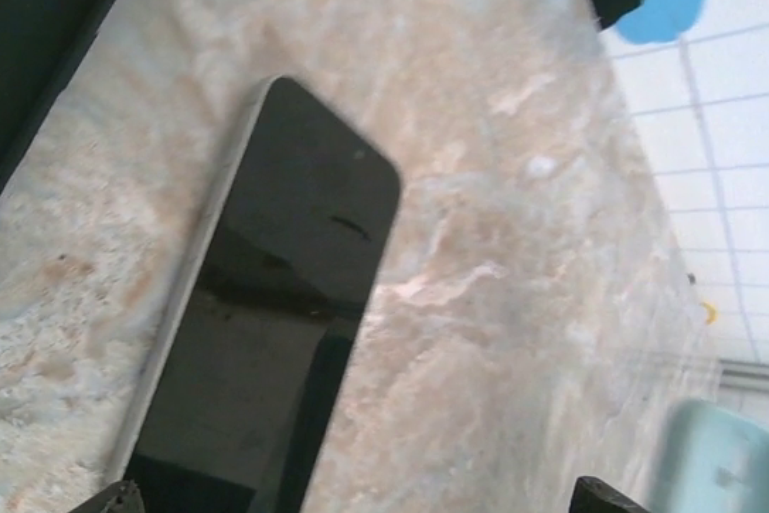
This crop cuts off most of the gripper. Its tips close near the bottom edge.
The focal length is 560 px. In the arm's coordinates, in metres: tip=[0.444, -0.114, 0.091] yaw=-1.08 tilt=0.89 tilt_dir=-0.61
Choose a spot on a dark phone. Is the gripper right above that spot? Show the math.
Dark phone: pixel (238, 414)
Spot straight below the gripper: (139, 420)
Gap right in the picture ≈ 0.031 m
Gap up in the picture ≈ -0.005 m
Picture right, in the arm's axes = (cos(yaw), sin(yaw)) = (cos(-1.08), sin(-1.08)) = (0.471, -0.882)
Picture up, in the arm's axes = (-sin(yaw), cos(yaw)) = (0.882, 0.471)
Move = gap right * picture right + gap up * picture up = 0.031 * (0.471, -0.882) + (-0.005) * (0.882, 0.471) = (0.010, -0.030) m
Target = tip + move = (0.444, -0.114) + (0.010, -0.030) = (0.454, -0.144) m
Length of the move = sqrt(0.010^2 + (-0.030)^2) = 0.032 m
Lined up (within 0.02 m)? 0.032 >= 0.02, so no
